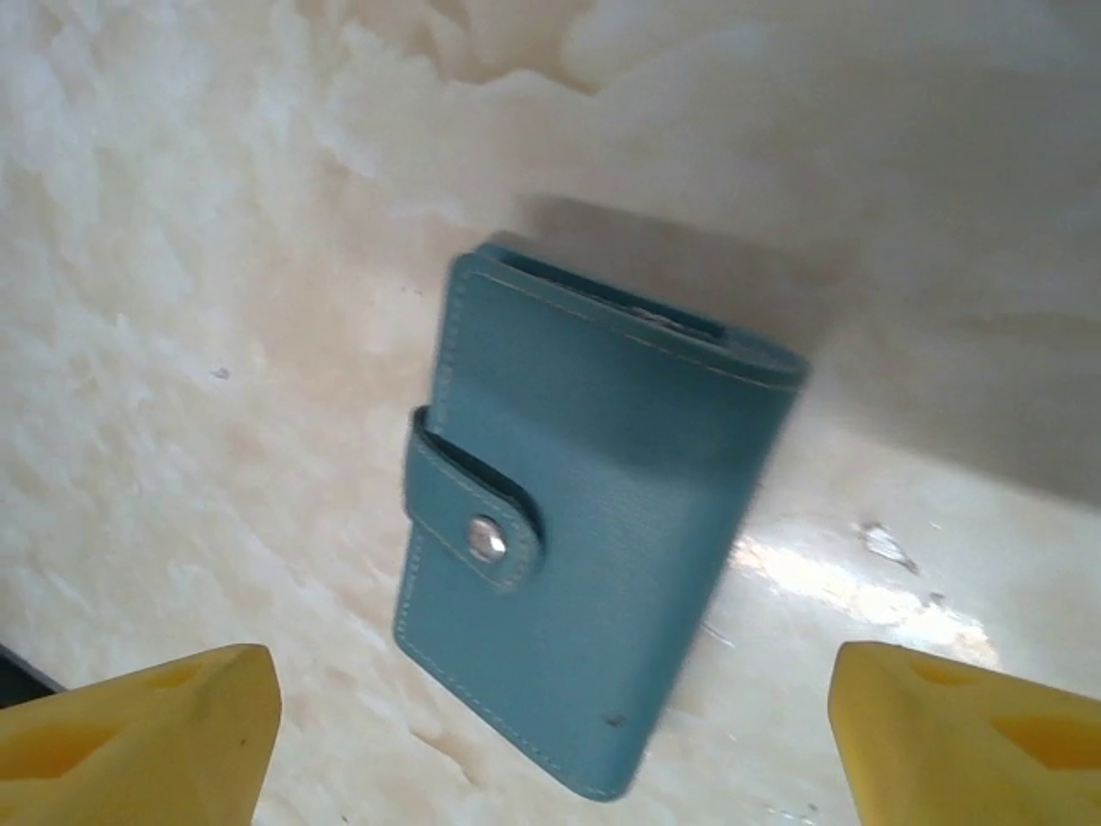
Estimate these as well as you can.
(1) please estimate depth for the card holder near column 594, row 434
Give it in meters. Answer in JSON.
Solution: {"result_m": 0.125}
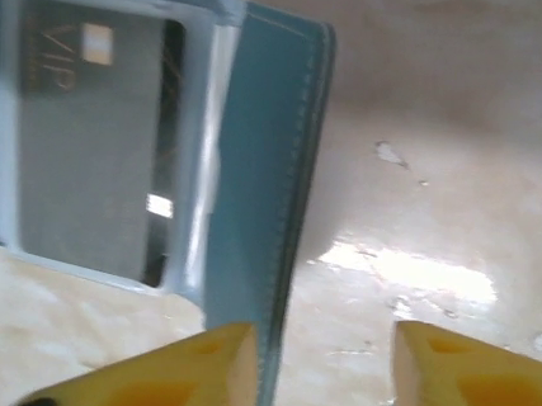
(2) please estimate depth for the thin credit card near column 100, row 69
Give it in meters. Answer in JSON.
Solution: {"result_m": 0.153}
